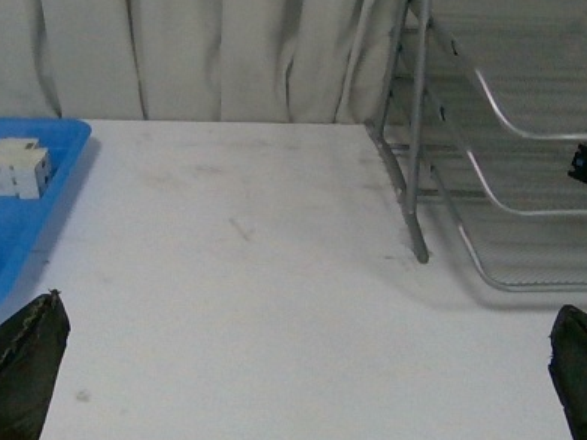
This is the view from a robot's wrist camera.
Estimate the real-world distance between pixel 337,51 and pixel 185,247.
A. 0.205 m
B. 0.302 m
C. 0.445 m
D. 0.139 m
B. 0.302 m
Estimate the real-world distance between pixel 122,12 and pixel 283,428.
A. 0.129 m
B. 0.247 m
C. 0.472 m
C. 0.472 m
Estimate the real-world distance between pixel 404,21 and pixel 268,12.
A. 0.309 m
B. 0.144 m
B. 0.144 m
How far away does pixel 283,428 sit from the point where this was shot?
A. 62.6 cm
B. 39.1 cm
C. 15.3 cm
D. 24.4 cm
B. 39.1 cm
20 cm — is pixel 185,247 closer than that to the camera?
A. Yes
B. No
B. No
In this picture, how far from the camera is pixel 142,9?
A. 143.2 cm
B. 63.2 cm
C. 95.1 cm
B. 63.2 cm
